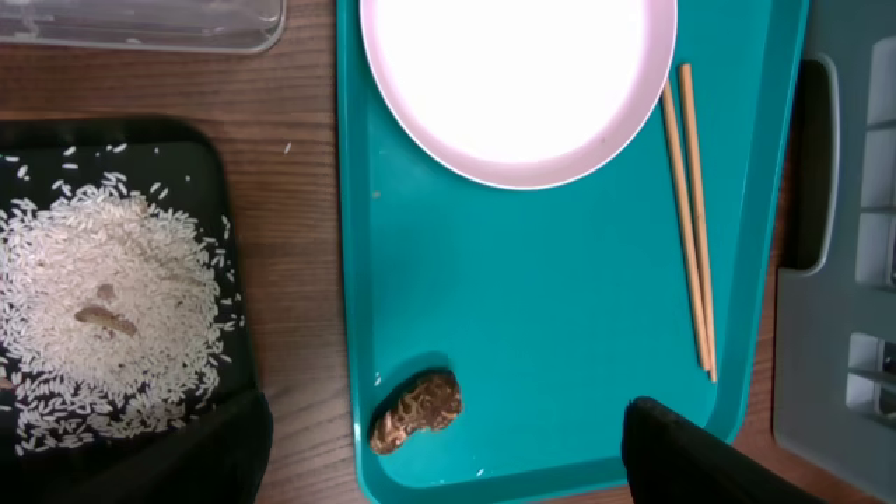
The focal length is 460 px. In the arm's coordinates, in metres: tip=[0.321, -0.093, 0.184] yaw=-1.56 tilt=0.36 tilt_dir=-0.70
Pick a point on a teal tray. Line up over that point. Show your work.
Teal tray: at (518, 287)
Going straight down, the gripper lands at: (371, 252)
Offset right in the image ≈ 0.099 m
Offset up in the image ≈ -0.027 m
Image right, in the arm's axes = (cos(yaw), sin(yaw)) = (cos(-1.56), sin(-1.56)) = (0.011, -1.000)
Image up, in the arm's axes = (-sin(yaw), cos(yaw)) = (1.000, 0.011)
Move = offset right * image right + offset up * image up = 0.099 * (0.011, -1.000) + (-0.027) * (1.000, 0.011) = (-0.026, -0.099) m
New position = tip + move = (0.321, -0.093) + (-0.026, -0.099) = (0.295, -0.192) m
Distance to move = sqrt((-0.026)^2 + (-0.099)^2) = 0.102 m
Lined up to begin with (within 0.02 m)? 0.102 >= 0.02, so no
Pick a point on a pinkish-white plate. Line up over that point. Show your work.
Pinkish-white plate: at (521, 81)
Going straight down, the gripper lands at: (371, 252)
Offset right in the image ≈ 0.092 m
Offset up in the image ≈ 0.104 m
Image right, in the arm's axes = (cos(yaw), sin(yaw)) = (cos(-1.56), sin(-1.56)) = (0.011, -1.000)
Image up, in the arm's axes = (-sin(yaw), cos(yaw)) = (1.000, 0.011)
Move = offset right * image right + offset up * image up = 0.092 * (0.011, -1.000) + 0.104 * (1.000, 0.011) = (0.105, -0.091) m
New position = tip + move = (0.321, -0.093) + (0.105, -0.091) = (0.426, -0.184) m
Distance to move = sqrt(0.105^2 + (-0.091)^2) = 0.139 m
Lined up to begin with (within 0.02 m)? 0.139 >= 0.02, so no
